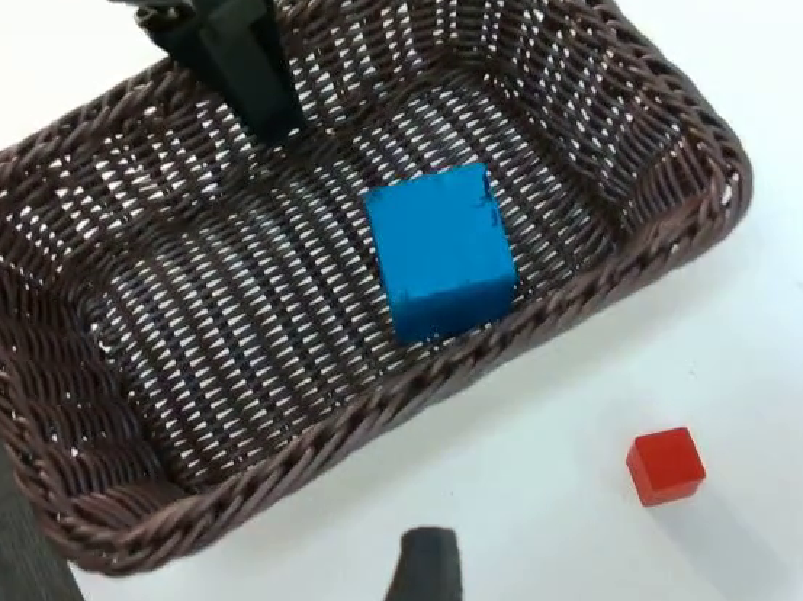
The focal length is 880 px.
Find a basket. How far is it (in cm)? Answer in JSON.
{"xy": [51, 458], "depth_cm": 36.1}
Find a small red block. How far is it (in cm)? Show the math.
Location: (667, 466)
Opposite edges: (630, 475), (701, 457)
Apparent size = √((701 - 630)² + (475 - 457)²) = 73 px
True size ≈ 3.7 cm
Depth = focal length · true size / apparent size = 880 · 3.7 / 73 = 44.6 cm
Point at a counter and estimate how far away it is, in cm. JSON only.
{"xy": [732, 341], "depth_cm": 51.1}
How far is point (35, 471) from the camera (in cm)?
35.4
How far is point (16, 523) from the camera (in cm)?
127.8
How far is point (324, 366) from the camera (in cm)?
47.6
